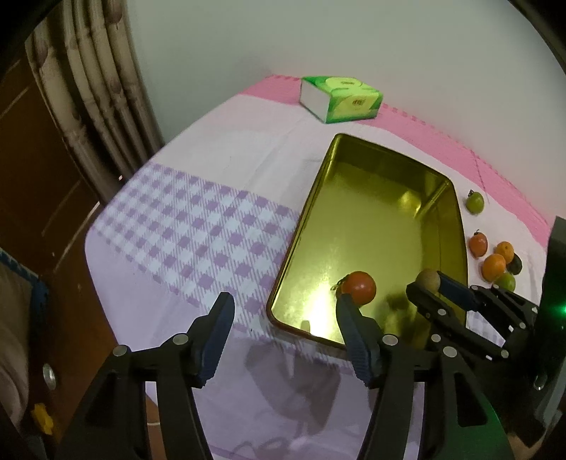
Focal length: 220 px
d_depth(pixel (378, 116), pixel (259, 313))	188 mm
depth reading for pixel (155, 283)	189 mm
pixel (259, 313) ↔ pixel (264, 424) distance	103 mm
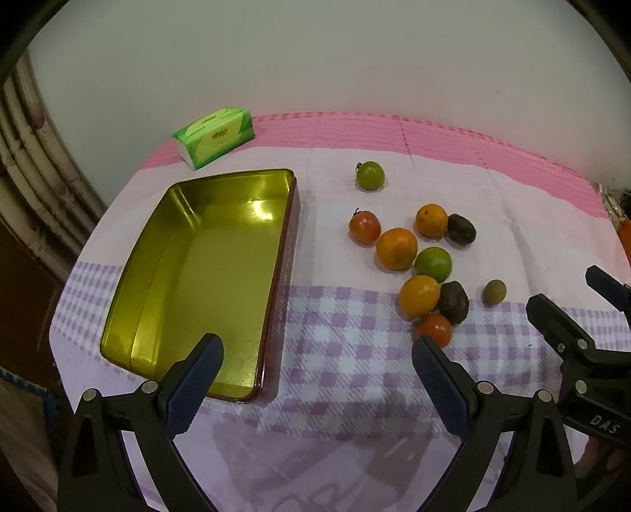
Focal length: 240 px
depth reading for pixel (475, 226)	252 mm
pixel (289, 414) ↔ pixel (241, 266) distance	151 mm
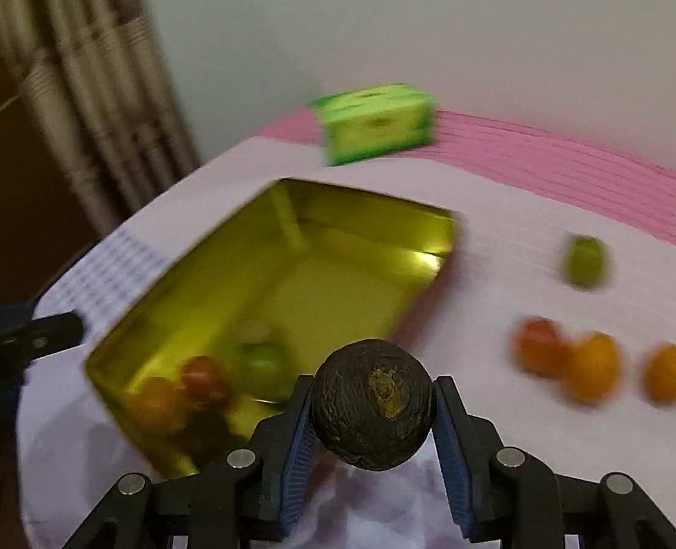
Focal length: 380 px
depth reading for pixel (448, 119)	469 mm
pixel (396, 372) ↔ pixel (314, 232) distance	242 mm
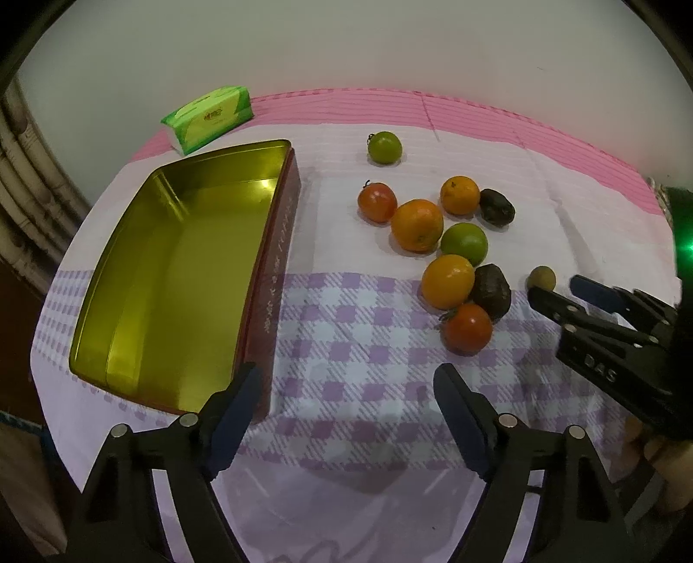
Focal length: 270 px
depth reading for pixel (435, 515)	113 mm
pixel (392, 72) ↔ pixel (275, 215) distance	391 mm
